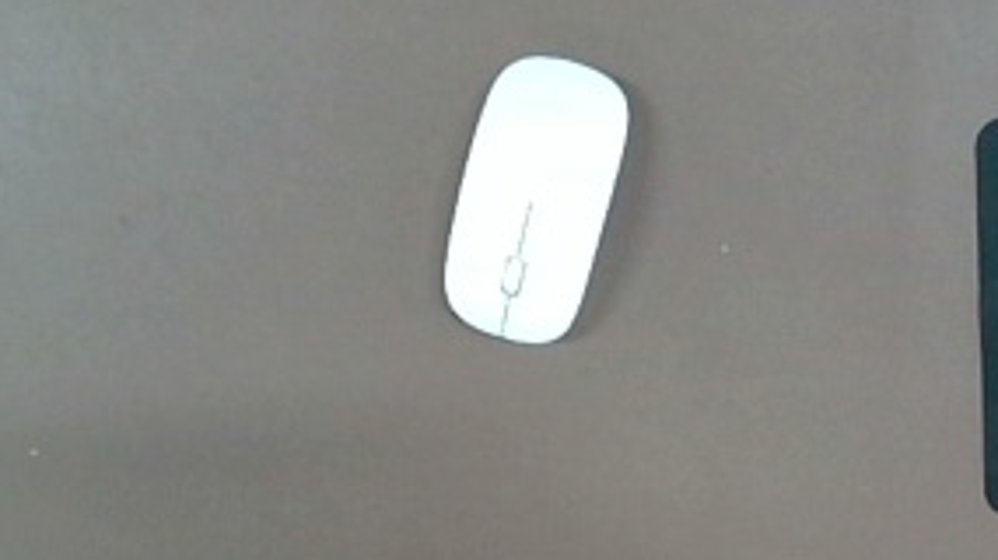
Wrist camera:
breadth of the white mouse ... 2.3 inches
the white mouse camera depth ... 21.0 inches
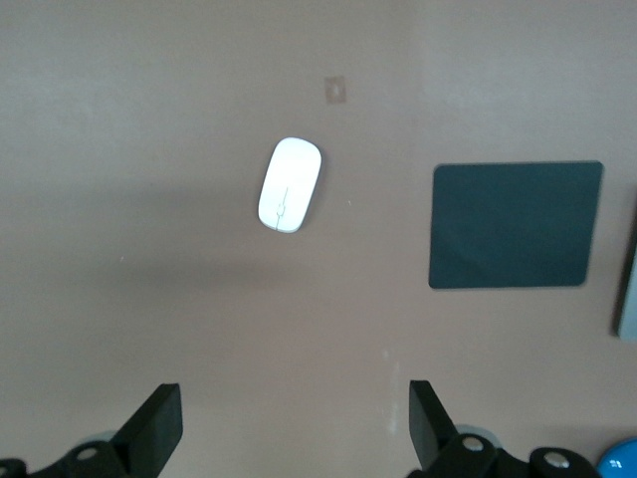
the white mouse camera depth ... 18.1 inches
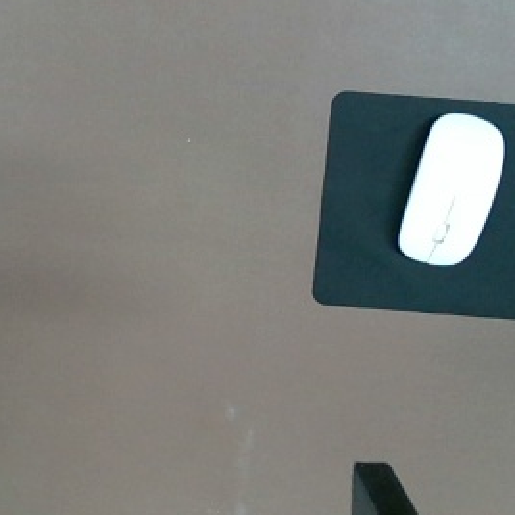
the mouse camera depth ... 21.0 inches
